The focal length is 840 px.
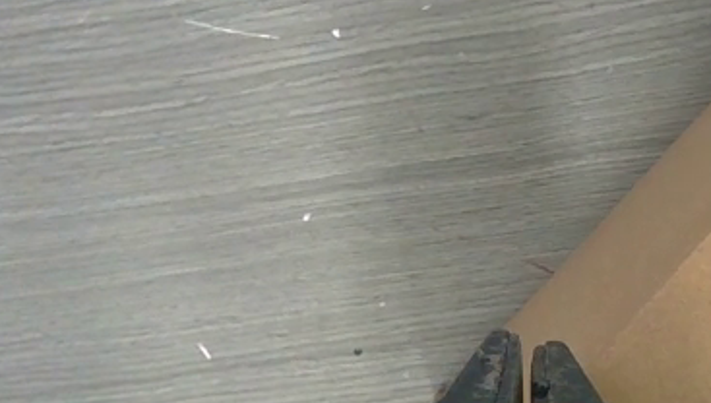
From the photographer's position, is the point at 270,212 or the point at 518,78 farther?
the point at 270,212

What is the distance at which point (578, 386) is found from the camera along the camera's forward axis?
0.365ft

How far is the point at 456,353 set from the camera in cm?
33.3

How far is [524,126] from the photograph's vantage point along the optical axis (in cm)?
32.5

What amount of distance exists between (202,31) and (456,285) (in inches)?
5.54

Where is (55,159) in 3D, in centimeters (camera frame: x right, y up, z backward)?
(-11.6, 1.6, -36.9)

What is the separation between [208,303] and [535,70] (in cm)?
16.1

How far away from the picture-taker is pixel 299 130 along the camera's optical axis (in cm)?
34.5

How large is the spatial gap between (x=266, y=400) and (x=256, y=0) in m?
0.159

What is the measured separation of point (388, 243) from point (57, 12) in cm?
15.9

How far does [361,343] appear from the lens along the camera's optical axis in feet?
1.123

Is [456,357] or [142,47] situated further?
[142,47]

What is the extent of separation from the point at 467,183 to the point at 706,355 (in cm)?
19.3

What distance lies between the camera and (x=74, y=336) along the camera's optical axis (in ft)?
1.214

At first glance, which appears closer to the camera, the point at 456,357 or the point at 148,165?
the point at 456,357

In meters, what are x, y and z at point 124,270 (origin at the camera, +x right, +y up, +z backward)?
(-0.090, -0.029, -0.364)

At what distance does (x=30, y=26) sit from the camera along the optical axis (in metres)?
0.369

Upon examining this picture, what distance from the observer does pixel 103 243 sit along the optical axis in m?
0.366

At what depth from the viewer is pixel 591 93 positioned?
0.318 meters

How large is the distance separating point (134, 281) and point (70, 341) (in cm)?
3.7

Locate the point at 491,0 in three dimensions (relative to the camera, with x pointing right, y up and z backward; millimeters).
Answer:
(53, 78, -326)
